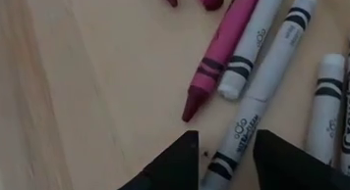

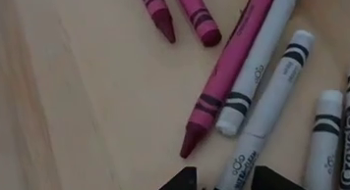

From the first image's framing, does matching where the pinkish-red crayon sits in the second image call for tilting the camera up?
yes
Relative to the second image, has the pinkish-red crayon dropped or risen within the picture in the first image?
risen
